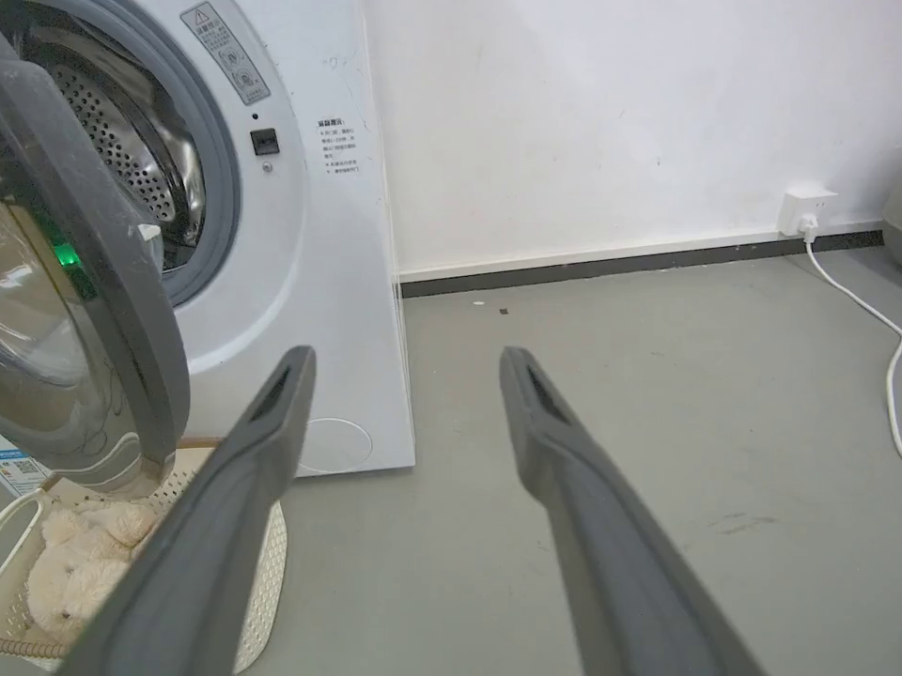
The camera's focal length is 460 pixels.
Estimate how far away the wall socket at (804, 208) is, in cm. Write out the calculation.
Real size ≈ 10.8 cm
Opposite edges: (794, 236), (813, 187)
Apparent size = sqrt((813 - 794)^2 + (236 - 187)^2) = 53 px
Depth = focal length * real size / apparent size = 460 * 10.8 / 53 = 93.7 cm
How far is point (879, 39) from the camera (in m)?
0.803
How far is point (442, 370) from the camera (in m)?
0.863
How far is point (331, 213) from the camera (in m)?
0.432
